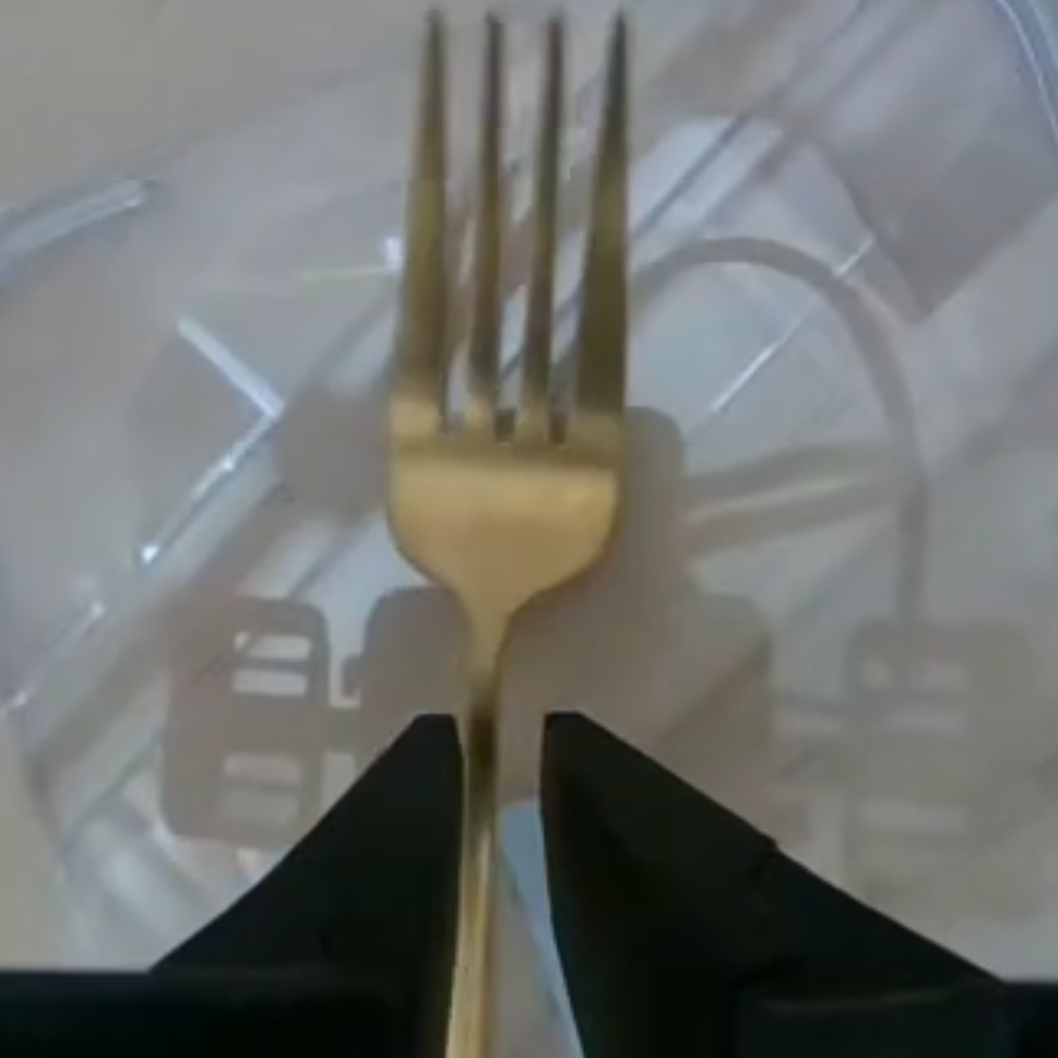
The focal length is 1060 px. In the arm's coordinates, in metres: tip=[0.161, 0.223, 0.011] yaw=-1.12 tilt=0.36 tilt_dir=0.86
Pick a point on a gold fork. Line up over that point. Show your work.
Gold fork: pixel (506, 509)
Where the gripper would land: (505, 725)
Error right in the picture: about 0.001 m
Error up in the picture: about 0.026 m
Picture right, in the arm's axes = (cos(yaw), sin(yaw)) = (cos(-1.12), sin(-1.12)) = (0.436, -0.900)
Picture up, in the arm's axes = (-sin(yaw), cos(yaw)) = (0.900, 0.436)
Move = error right * picture right + error up * picture up = 0.001 * (0.436, -0.900) + 0.026 * (0.900, 0.436) = (0.024, 0.010) m
New position = tip + move = (0.161, 0.223) + (0.024, 0.010) = (0.185, 0.233) m
Length of the move = sqrt(0.024^2 + 0.010^2) = 0.026 m
Already lined up (within 0.02 m)? 0.026 >= 0.02, so no
